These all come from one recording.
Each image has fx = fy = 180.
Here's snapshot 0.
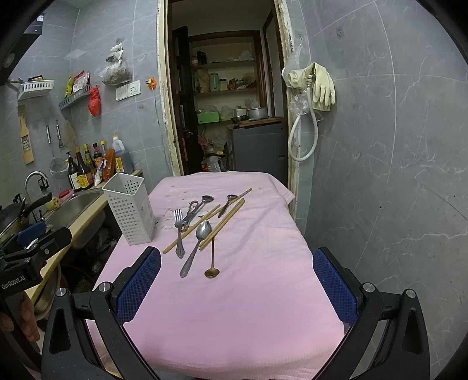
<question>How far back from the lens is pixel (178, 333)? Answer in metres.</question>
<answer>0.210 m</answer>
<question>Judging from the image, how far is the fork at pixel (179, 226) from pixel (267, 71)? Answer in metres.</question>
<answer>2.018 m</answer>
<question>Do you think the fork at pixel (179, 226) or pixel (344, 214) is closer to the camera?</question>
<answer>the fork at pixel (179, 226)</answer>
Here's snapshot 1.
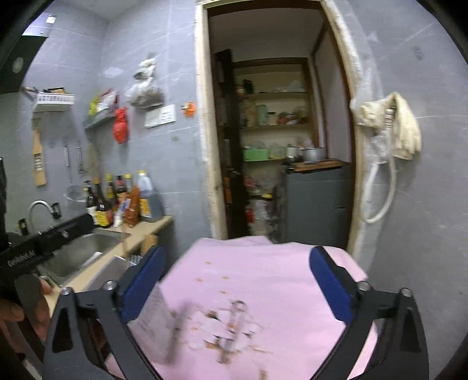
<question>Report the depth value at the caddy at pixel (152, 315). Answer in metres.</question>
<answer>0.197 m</answer>
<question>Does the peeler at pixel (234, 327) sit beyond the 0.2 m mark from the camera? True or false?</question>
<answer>true</answer>
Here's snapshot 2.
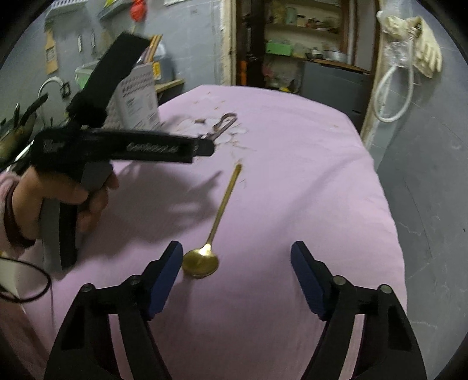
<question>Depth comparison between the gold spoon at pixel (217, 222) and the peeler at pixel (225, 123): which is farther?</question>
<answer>the peeler</answer>
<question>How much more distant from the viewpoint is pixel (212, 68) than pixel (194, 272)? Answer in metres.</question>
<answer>0.558 m</answer>
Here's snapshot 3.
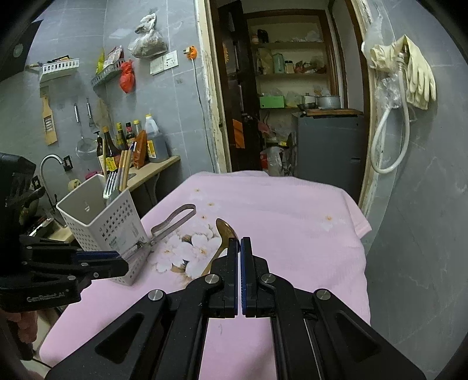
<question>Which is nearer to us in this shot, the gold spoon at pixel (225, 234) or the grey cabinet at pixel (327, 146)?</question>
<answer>the gold spoon</answer>
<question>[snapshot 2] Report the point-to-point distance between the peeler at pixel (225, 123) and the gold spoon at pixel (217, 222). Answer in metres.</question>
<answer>0.221 m</answer>
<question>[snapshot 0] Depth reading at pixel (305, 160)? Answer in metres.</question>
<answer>1.007 m</answer>
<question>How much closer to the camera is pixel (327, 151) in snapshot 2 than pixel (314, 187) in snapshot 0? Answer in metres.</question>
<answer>0.787 m</answer>
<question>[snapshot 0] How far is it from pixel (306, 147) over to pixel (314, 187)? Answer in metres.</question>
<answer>0.256 m</answer>
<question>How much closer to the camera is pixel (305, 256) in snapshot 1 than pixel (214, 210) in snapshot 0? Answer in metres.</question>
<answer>0.072 m</answer>
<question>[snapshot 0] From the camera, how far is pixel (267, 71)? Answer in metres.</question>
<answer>1.674 m</answer>
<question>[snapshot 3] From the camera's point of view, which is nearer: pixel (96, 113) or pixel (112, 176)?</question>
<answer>pixel (112, 176)</answer>
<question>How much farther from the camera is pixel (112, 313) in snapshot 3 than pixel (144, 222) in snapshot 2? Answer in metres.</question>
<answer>0.027 m</answer>
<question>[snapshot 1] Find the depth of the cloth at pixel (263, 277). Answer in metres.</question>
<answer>0.402 m</answer>
